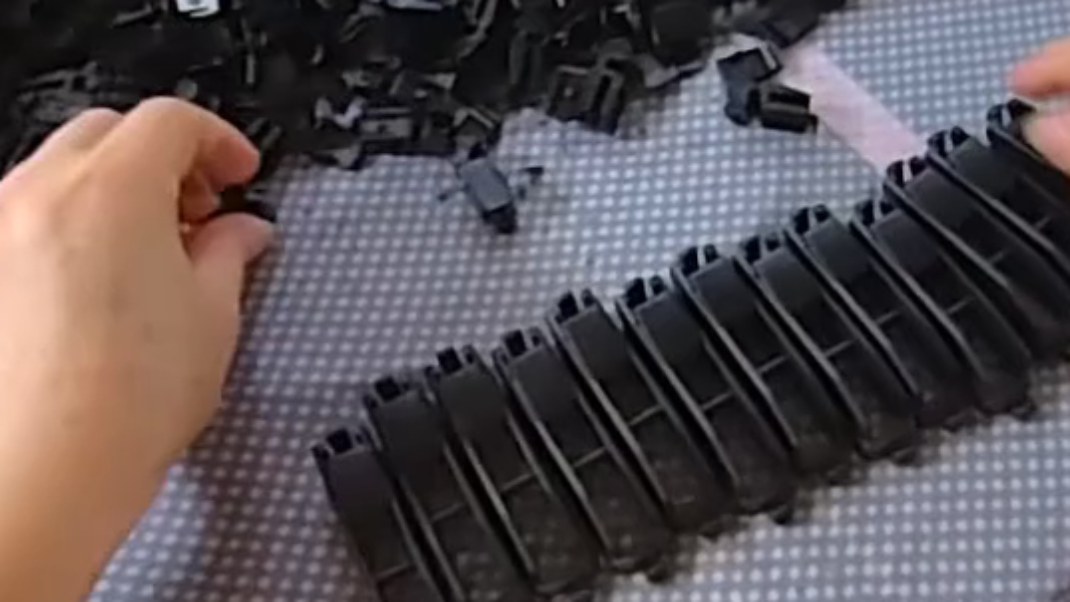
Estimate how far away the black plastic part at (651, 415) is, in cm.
35.0
